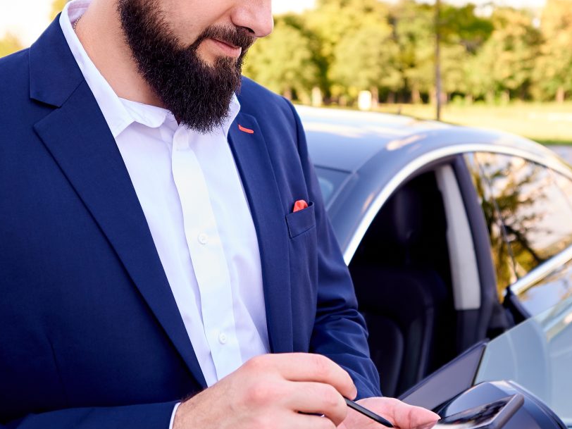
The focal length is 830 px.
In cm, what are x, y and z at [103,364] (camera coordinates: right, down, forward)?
(-24, 20, 112)

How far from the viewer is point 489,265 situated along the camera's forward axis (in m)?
2.90

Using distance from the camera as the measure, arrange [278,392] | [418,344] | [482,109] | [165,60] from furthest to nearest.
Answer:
[482,109] → [418,344] → [165,60] → [278,392]

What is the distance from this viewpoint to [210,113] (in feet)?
4.28

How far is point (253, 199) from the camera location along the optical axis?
1374 millimetres

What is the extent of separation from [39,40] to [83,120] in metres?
0.19

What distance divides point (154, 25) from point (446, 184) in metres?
1.84

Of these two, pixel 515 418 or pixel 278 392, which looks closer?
pixel 278 392

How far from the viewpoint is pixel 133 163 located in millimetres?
1276

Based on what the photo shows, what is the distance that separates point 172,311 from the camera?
114cm

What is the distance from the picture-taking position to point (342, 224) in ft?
7.59

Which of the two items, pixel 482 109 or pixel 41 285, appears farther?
pixel 482 109

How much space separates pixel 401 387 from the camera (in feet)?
8.92

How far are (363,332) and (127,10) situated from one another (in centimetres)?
75

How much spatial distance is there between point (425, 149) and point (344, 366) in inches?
55.8

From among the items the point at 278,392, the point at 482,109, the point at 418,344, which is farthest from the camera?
the point at 482,109

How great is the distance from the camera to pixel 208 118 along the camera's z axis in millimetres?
1309

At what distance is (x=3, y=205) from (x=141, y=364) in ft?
0.92

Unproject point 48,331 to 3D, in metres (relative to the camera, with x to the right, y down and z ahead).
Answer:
(-0.31, 0.15, 1.11)

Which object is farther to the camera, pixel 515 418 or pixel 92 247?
pixel 515 418

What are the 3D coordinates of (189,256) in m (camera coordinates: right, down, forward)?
(-0.14, 0.06, 1.25)

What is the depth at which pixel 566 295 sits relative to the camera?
2951 millimetres

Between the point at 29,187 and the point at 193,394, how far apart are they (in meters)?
0.36
